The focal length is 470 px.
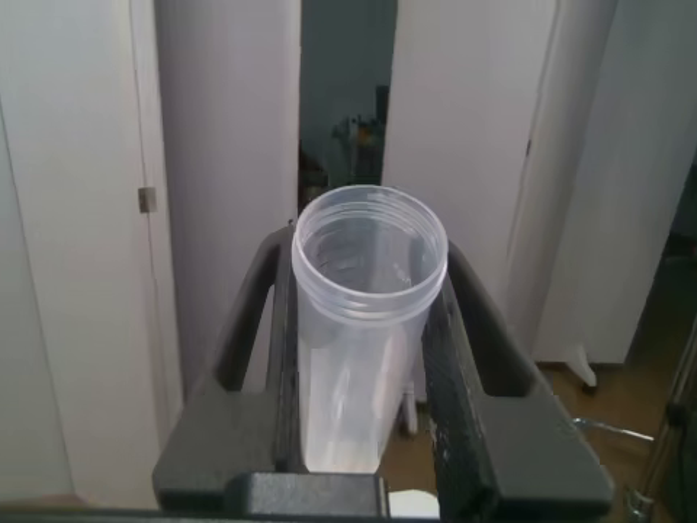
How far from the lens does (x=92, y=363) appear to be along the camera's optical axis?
39.13 inches

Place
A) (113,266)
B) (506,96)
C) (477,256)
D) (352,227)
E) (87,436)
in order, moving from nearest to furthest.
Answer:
(352,227) < (113,266) < (87,436) < (506,96) < (477,256)

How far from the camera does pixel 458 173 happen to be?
1.338 meters

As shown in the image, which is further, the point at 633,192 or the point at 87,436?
the point at 633,192

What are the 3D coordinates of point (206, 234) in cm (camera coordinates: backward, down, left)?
(-100.8, -5.8, 30.8)

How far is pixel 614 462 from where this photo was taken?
1.461 meters

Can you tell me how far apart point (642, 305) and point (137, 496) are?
1.825 meters

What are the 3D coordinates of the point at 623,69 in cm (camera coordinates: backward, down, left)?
(-152.1, -59.9, -85.4)

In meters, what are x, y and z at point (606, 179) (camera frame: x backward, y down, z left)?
(-1.656, -0.278, -0.873)

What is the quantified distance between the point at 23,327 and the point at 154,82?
2.317 feet

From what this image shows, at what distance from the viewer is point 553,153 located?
144.9 centimetres

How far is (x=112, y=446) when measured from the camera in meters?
1.056

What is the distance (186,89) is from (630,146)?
1.433 metres

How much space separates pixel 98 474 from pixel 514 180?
1.345 metres

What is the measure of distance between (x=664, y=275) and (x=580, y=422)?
73.88 inches

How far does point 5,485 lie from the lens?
1.174m

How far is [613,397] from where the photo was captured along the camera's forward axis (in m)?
1.786

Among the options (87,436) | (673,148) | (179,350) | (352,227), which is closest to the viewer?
(352,227)

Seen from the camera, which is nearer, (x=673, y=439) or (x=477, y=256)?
(x=673, y=439)

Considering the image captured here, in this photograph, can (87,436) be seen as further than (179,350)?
Yes

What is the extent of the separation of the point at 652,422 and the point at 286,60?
66.41 inches

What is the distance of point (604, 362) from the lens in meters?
1.946

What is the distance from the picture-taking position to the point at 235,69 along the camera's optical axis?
897 millimetres
